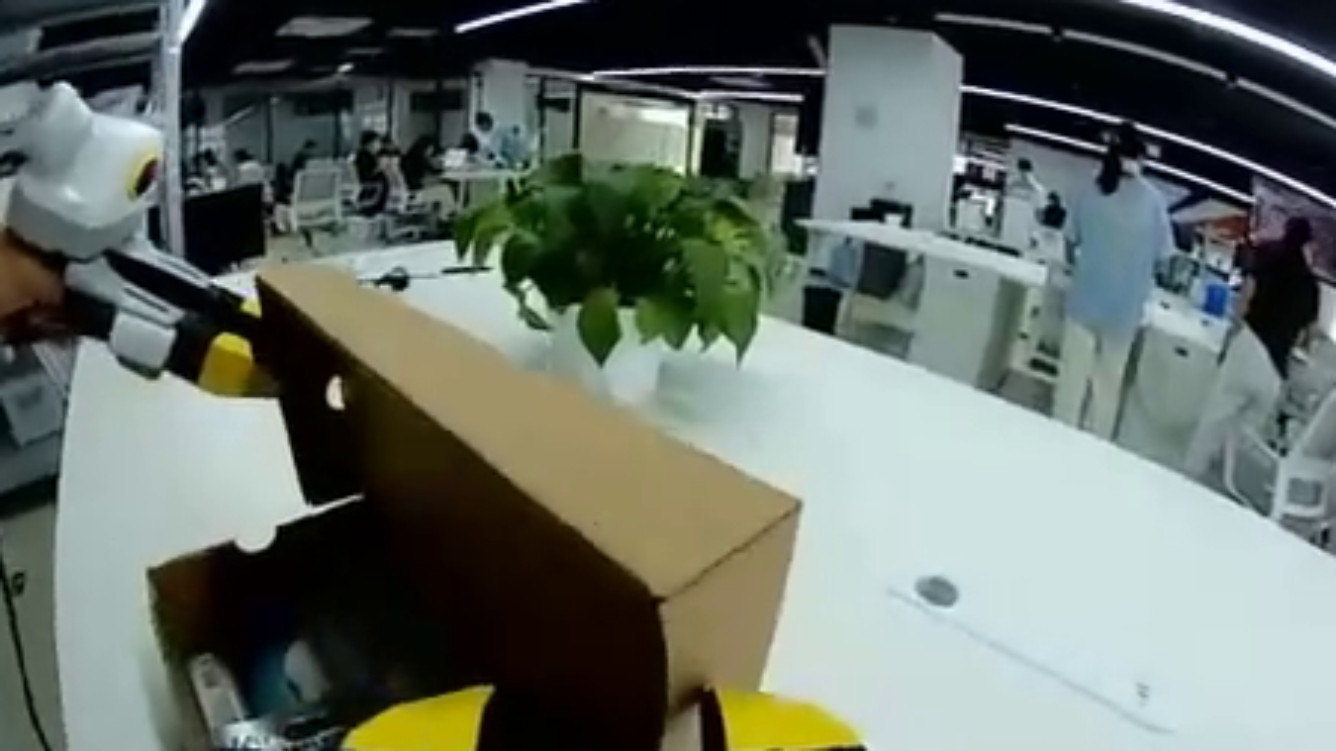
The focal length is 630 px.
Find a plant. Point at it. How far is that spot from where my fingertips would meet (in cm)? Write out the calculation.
Where the fingertips would meet: pixel (649, 675), depth ≈ 12.8 cm
Plant: pixel (663, 244), depth ≈ 64.0 cm
Forward = object depth - fingertip depth = 64.0 - 12.8 = 51.2 cm
Right of the fingertips ≈ 5.8 cm
Down from the fingertips ≈ -24.0 cm
Distance = √(forward² + right² + down²) = √(51.2² + 5.8² + (-24.0)²) = 56.8 cm
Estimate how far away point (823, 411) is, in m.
0.782
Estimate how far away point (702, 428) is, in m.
0.715
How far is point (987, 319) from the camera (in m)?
2.575
